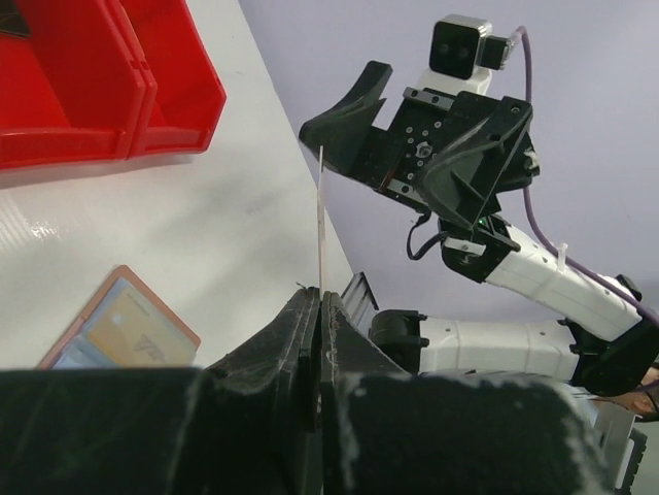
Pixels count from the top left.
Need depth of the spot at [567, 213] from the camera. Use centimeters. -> Its depth is about 73.0 centimeters.
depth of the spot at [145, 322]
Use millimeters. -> It's 329 millimeters away.
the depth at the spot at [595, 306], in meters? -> The camera is 0.438 meters from the spot at [595, 306].
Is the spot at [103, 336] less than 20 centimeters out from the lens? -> no
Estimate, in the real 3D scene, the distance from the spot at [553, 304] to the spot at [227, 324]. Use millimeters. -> It comes to 357 millimeters.
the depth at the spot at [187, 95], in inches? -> I'd estimate 16.6 inches.
